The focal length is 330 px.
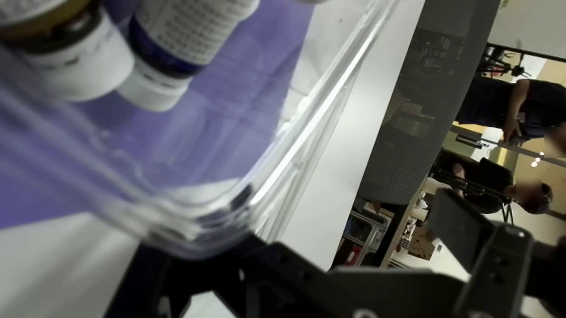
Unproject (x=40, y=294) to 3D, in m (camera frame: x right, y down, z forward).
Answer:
(-0.081, 0.045, 0.110)

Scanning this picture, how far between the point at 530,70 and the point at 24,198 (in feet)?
13.685

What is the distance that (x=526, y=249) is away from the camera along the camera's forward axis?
0.340 ft

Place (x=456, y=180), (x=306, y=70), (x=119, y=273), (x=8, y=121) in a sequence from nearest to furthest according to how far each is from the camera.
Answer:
1. (x=8, y=121)
2. (x=119, y=273)
3. (x=306, y=70)
4. (x=456, y=180)

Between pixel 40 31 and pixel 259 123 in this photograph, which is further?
pixel 259 123

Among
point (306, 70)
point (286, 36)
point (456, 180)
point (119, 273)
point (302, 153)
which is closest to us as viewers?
point (119, 273)

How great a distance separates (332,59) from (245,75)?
0.107m

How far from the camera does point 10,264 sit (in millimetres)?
98

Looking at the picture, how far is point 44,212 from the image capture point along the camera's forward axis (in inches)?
3.97

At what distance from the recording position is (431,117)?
1.960 feet

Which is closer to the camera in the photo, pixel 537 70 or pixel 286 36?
pixel 286 36

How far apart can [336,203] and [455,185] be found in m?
1.620

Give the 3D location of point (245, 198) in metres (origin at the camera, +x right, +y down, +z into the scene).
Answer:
(-0.016, 0.017, 0.139)

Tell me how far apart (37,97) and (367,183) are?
56.3cm

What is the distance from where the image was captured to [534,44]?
243.6 cm

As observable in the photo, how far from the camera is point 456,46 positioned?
0.568 metres

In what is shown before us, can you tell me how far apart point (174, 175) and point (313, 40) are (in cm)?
12.6

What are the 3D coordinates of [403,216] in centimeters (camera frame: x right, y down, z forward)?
(56.8, 27.1, 154.8)

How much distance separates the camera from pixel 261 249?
0.315 feet

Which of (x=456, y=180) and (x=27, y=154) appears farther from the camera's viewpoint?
(x=456, y=180)

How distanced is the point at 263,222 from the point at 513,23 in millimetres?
3059

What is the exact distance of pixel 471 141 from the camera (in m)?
4.417

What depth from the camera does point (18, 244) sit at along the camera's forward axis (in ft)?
0.321
